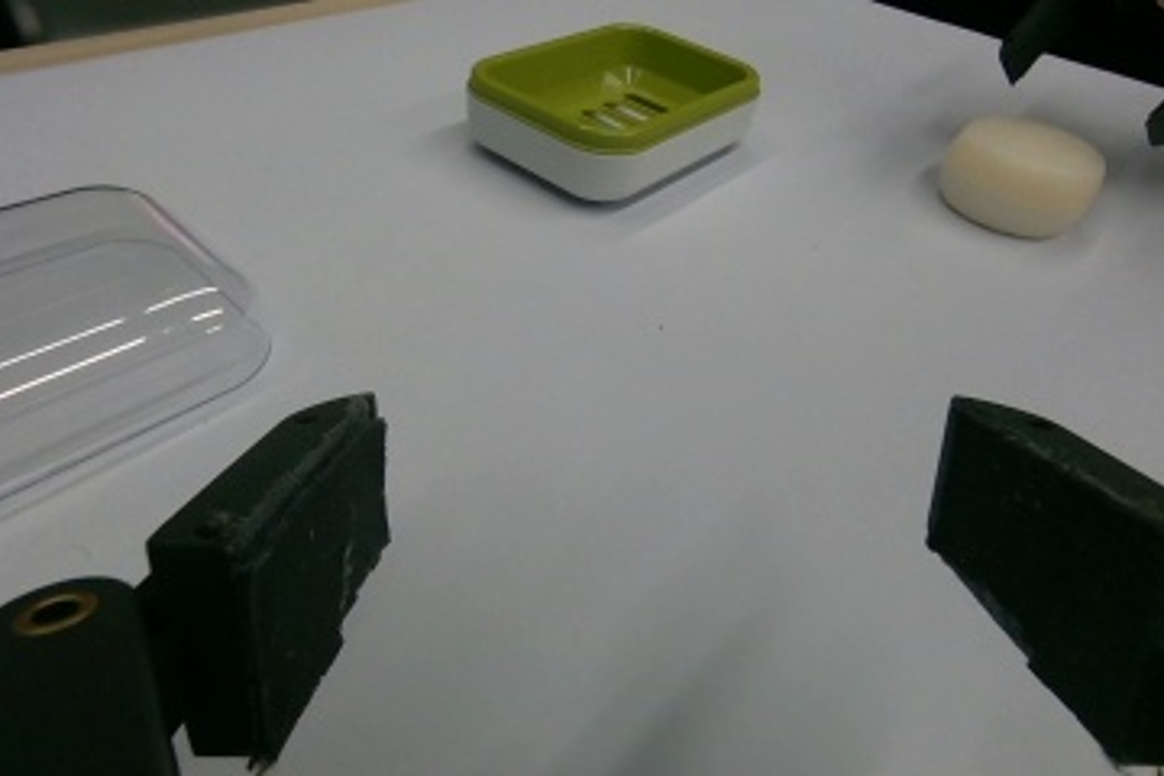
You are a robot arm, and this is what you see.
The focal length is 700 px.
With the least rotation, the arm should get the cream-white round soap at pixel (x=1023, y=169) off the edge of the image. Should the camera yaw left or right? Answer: Left.
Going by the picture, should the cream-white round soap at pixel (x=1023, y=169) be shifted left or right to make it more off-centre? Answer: Right.
